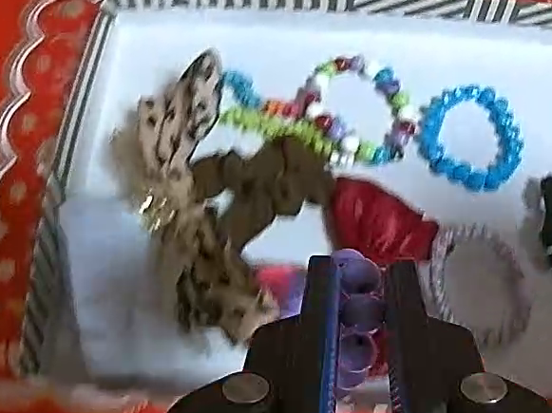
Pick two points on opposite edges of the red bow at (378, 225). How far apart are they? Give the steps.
Real size: about 5.4 cm
Edges: (329, 204), (431, 248)
Size in the image = sqrt((431 - 329)^2 + (248 - 204)^2) = 111 px
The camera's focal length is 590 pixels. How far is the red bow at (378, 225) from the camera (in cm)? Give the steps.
Depth = focal length * real size / size in the image = 590 * 5.4 / 111 = 28.7 cm
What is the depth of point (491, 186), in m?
0.31
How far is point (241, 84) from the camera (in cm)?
32.3
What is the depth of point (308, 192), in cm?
28.9
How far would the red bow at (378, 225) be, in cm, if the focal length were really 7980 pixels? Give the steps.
Depth = focal length * real size / size in the image = 7980 * 5.4 / 111 = 388.2 cm
